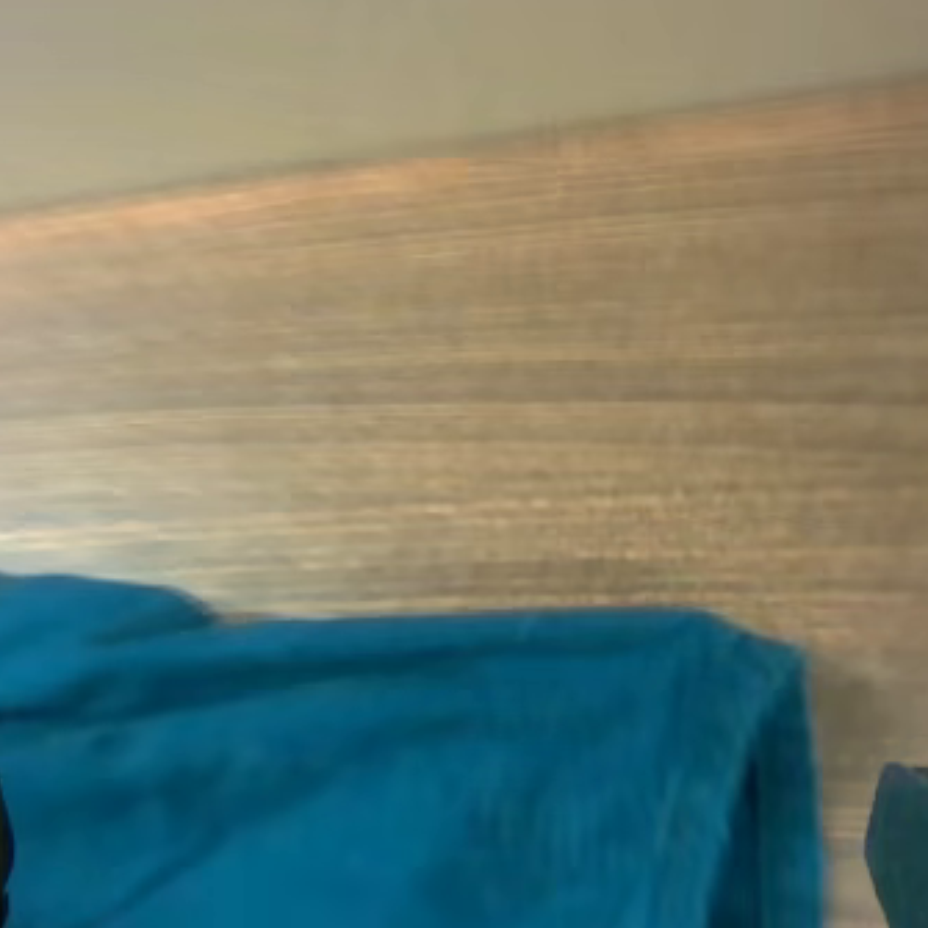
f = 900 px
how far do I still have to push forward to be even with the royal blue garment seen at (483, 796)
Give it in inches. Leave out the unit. 2.9
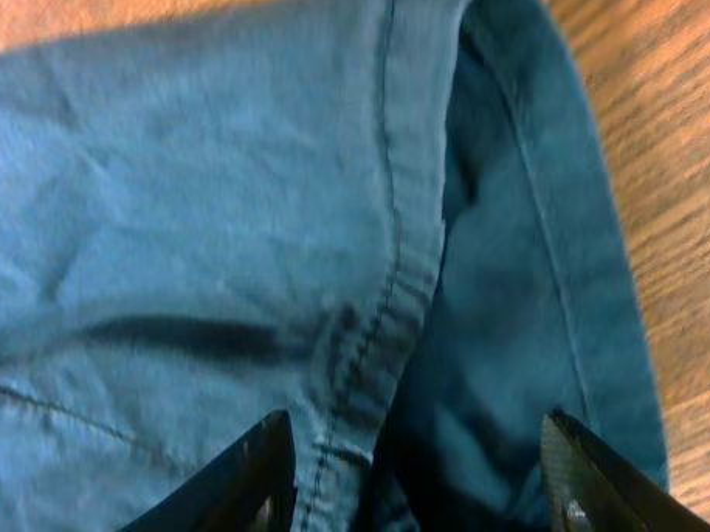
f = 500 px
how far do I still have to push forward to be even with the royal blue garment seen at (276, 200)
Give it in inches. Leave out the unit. 1.3
